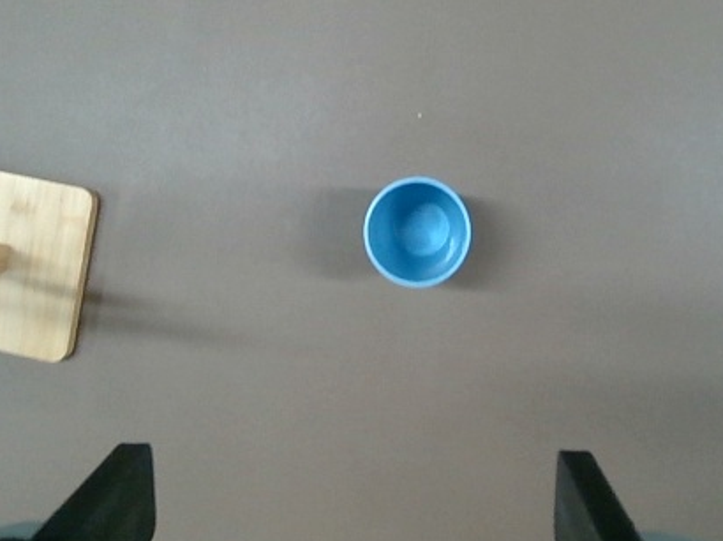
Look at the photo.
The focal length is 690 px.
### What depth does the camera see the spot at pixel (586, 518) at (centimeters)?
12.6cm

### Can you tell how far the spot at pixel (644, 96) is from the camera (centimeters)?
56.7cm

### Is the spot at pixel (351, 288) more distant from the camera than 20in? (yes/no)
yes

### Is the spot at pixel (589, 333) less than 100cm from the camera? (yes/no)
yes

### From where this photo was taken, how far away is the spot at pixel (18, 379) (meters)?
0.644m

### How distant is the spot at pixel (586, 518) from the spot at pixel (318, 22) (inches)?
21.2in

